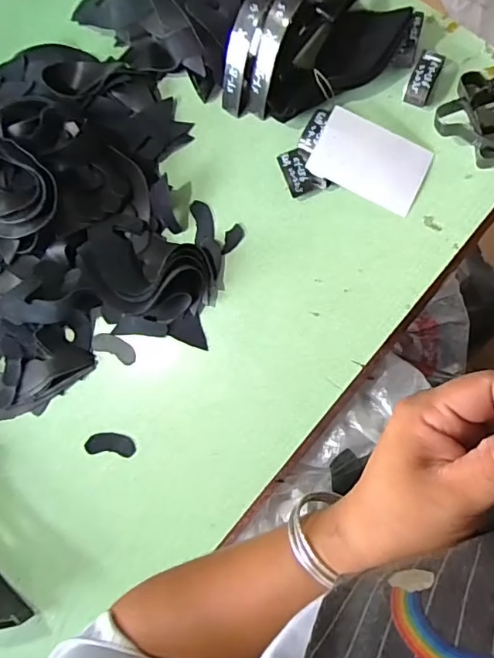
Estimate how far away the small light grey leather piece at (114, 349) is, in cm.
74.2
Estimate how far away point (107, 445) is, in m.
0.723
